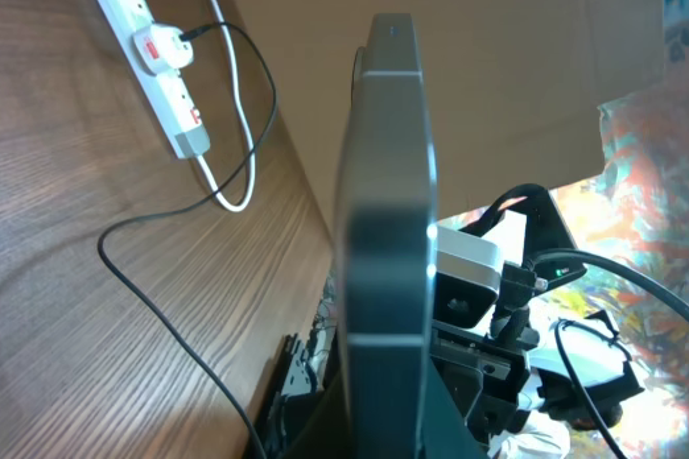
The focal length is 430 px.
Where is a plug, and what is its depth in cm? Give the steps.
Location: (165, 50)
Endpoints: (141, 58), (180, 39)
Apparent span = sqrt((180 - 141)**2 + (58 - 39)**2) = 43 px
True span ~ 4.7 cm
Distance = focal length * true span / apparent span = 430 * 4.7 / 43 = 47.0 cm
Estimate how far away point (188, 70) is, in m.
0.596
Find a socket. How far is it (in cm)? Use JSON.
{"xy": [168, 94], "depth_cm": 49.8}
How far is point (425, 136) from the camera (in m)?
0.058
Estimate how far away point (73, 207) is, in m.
0.363
